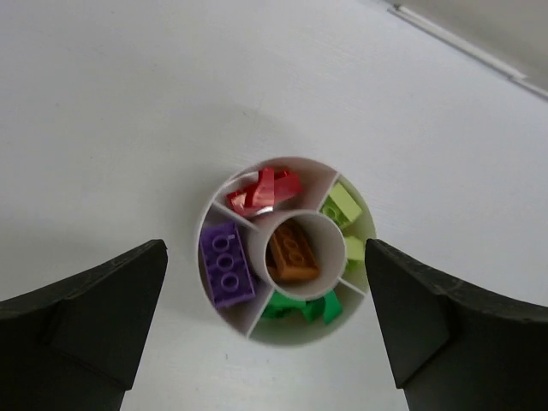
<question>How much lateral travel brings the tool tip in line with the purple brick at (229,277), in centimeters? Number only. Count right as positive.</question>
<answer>-3.1</answer>
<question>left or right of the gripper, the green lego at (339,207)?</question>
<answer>right</answer>
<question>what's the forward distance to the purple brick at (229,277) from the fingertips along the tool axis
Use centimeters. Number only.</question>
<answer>4.1</answer>
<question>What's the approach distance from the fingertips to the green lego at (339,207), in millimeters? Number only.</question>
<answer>90</answer>
